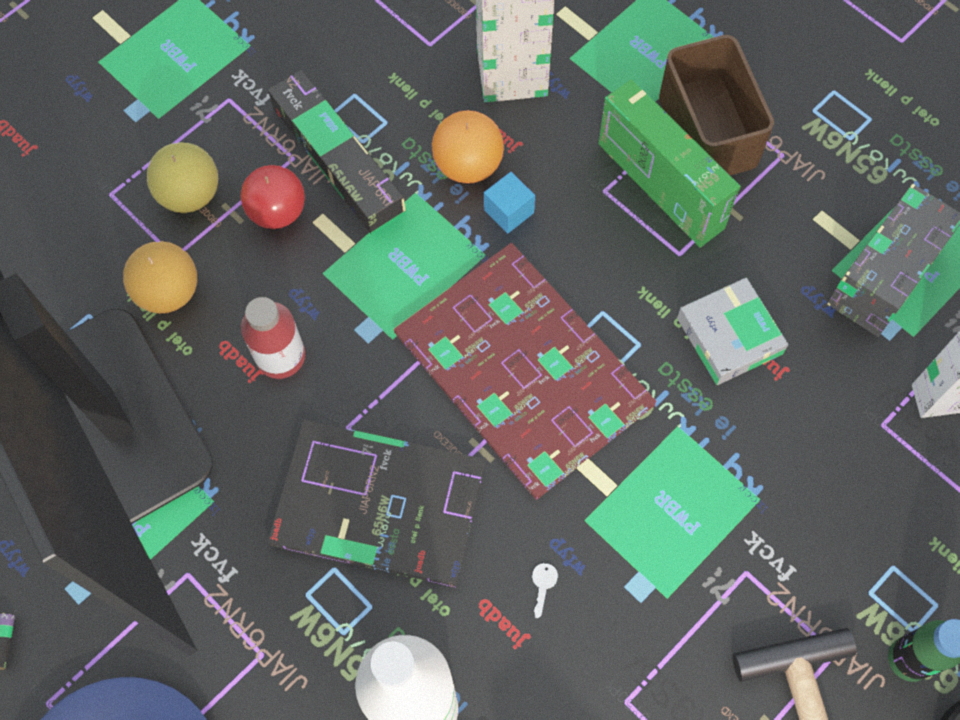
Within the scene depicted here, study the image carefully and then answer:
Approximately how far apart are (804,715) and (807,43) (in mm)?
751

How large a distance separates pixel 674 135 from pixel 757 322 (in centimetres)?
20.9

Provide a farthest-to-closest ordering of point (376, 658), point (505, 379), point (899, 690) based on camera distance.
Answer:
point (505, 379) → point (899, 690) → point (376, 658)

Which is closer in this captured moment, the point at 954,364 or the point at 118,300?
the point at 954,364

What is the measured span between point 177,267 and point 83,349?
134 mm

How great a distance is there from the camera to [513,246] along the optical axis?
1.320m

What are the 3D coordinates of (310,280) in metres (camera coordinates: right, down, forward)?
(-0.180, -0.085, 1.319)

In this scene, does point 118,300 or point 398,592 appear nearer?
point 398,592

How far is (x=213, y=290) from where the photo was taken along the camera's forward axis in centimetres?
131.6

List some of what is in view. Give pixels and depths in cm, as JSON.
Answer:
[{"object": "block", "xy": [509, 202], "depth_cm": 130.7}, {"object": "hammer", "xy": [797, 665], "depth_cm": 114.1}]

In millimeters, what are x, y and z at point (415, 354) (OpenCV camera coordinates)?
(-66, -6, 1276)

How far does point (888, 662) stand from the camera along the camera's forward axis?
1.165m

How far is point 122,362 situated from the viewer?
4.186ft

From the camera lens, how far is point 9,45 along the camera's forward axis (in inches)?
56.46

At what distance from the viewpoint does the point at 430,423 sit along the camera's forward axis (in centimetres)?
125.8

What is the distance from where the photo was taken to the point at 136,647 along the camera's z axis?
117.9 centimetres

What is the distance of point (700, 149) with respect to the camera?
49.80 inches
